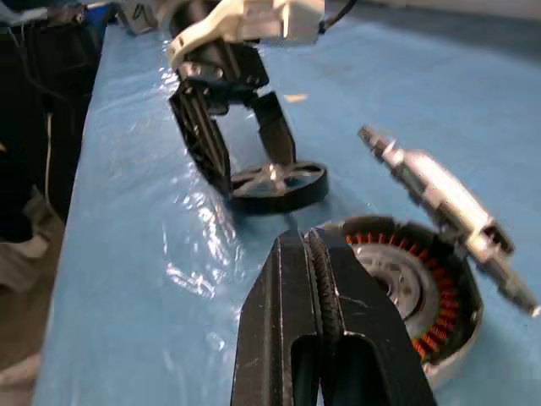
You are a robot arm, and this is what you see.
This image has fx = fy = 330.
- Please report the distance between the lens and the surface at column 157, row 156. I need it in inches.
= 14.4
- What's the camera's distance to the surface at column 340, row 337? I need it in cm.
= 6.0
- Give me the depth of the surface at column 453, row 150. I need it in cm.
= 29.2
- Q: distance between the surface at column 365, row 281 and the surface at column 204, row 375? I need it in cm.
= 13.8
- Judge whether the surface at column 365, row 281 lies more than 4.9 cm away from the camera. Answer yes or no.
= Yes
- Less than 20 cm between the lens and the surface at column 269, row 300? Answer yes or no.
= Yes
